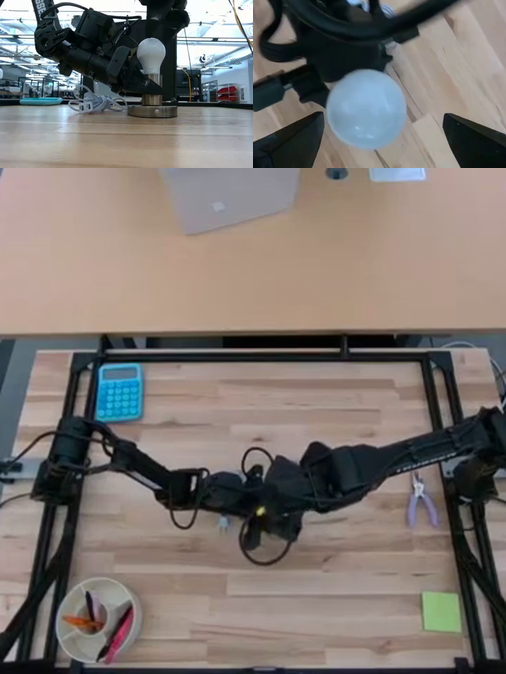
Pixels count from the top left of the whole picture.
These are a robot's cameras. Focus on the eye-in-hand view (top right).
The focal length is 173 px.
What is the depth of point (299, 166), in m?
0.076
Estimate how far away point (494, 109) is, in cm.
25.9
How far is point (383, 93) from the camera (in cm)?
11.7
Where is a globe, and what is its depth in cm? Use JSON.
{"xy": [367, 108], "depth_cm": 11.5}
